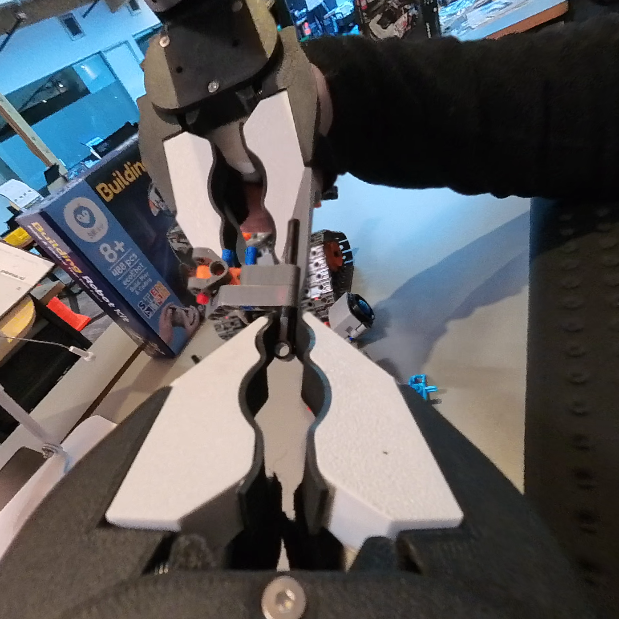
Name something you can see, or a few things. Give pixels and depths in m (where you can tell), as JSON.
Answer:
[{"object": "loose blue pin", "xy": [422, 386]}, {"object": "blue printed kit box", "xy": [119, 268], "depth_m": 0.415}, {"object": "tracked model", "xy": [327, 268]}, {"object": "white-and-blue module", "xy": [353, 314], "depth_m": 0.324}]

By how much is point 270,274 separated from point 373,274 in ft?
1.017

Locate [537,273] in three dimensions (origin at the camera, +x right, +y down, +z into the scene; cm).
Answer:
(18.1, -2.5, 30.5)

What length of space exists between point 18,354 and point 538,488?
1644 millimetres

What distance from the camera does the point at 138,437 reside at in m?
0.074

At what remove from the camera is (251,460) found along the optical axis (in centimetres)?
7.0

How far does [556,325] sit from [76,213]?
447mm

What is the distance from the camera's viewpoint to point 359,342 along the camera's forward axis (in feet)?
1.158

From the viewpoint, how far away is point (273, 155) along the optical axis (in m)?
0.176

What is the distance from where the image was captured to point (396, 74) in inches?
10.67

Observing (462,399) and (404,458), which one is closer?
(404,458)

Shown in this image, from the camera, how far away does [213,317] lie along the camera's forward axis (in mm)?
152

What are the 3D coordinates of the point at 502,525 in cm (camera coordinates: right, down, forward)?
(3.3, 3.8, 6.0)

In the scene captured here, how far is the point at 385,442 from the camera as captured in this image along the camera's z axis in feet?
0.250

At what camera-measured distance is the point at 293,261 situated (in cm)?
16.4

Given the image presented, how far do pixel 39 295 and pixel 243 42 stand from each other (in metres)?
1.776

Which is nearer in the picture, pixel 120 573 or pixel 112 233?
pixel 120 573
